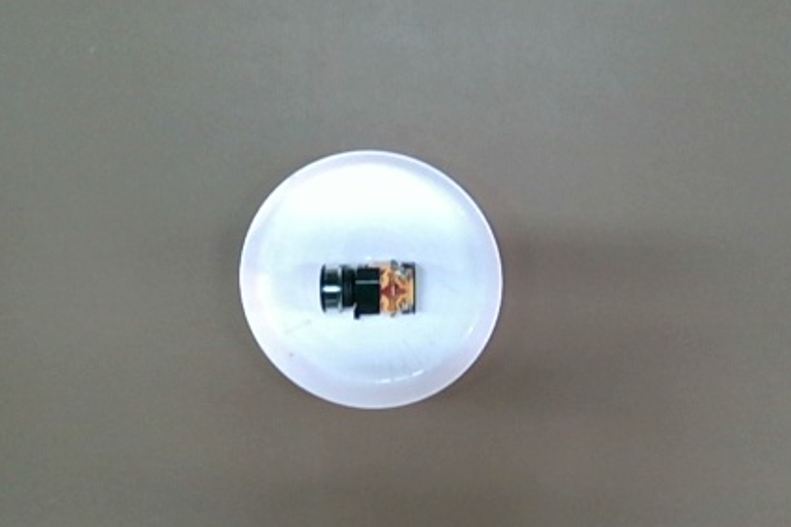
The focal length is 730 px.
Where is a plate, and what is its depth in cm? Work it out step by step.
Pixel: (359, 208)
Edge pixels: (240, 280), (502, 280)
Span in pixels = 502 − 240 = 262 px
Real span ≈ 18.4 cm
Distance = focal length × real span ÷ span in pixels = 730 × 18.4 ÷ 262 = 51.3 cm
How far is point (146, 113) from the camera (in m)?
0.50
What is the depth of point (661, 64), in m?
0.48
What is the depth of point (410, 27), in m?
0.48
